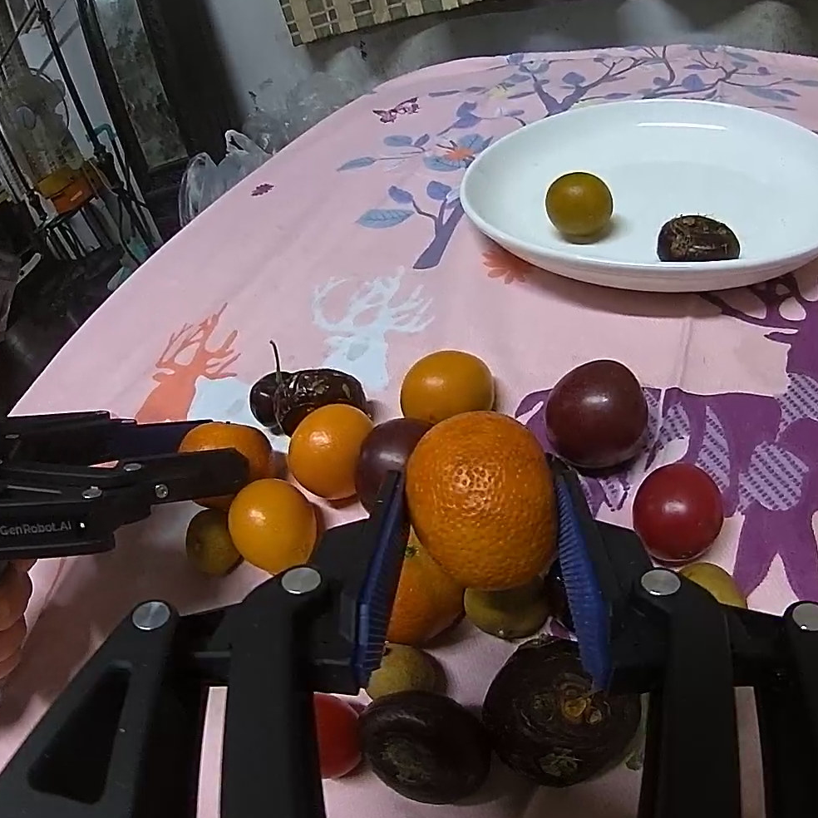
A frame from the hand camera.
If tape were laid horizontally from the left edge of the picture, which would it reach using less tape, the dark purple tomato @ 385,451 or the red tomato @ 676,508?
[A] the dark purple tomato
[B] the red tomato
A

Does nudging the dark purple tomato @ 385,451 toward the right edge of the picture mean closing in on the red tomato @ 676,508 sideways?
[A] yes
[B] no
A

